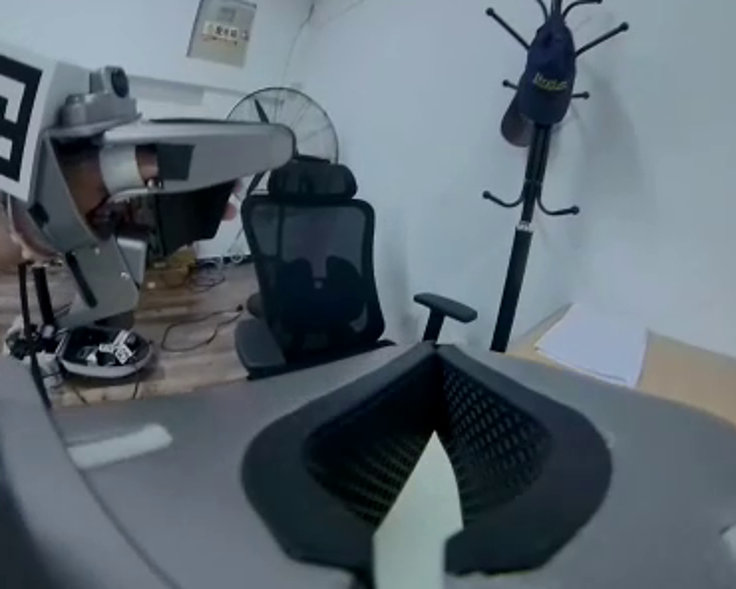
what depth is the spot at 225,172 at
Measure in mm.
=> 153 mm
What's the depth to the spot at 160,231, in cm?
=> 19.5 cm
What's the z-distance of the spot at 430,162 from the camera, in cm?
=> 113.4 cm
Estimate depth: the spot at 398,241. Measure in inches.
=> 54.7 in
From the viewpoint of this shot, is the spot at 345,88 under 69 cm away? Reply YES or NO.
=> NO
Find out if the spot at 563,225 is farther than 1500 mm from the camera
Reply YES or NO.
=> NO
